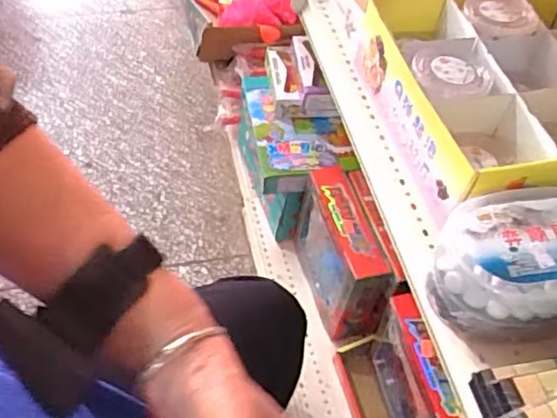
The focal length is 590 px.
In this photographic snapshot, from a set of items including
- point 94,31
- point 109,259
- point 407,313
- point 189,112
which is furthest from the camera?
point 94,31

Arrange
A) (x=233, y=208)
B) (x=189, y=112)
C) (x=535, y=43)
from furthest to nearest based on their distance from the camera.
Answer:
(x=189, y=112) > (x=233, y=208) > (x=535, y=43)

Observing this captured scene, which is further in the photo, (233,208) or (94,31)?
(94,31)

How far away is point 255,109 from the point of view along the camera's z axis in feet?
3.331

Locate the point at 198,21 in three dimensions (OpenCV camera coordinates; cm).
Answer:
(-17.7, -41.2, 126.7)

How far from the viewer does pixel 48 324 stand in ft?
1.055

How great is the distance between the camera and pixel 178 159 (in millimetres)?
1347

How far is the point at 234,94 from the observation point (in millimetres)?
1214

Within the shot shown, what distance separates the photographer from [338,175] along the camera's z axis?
3.047 ft

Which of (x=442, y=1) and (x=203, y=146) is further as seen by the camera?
(x=203, y=146)

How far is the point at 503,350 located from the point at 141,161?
987 mm

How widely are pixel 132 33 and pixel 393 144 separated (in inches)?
45.65

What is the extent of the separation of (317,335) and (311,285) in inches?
3.32

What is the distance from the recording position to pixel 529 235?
0.468 metres

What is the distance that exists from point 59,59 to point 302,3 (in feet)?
3.212

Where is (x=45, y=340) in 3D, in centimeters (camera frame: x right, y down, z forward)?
(-12.5, 7.0, 31.4)

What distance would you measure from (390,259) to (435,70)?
1.080ft

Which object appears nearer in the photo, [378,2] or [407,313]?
[378,2]

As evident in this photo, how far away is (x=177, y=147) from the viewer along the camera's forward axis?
1.367 metres

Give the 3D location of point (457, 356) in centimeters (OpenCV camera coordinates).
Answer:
(14.4, 11.8, 50.2)

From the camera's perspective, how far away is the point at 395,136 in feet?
2.008

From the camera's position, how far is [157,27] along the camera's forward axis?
1.626 m

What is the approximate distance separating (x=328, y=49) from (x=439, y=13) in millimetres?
148
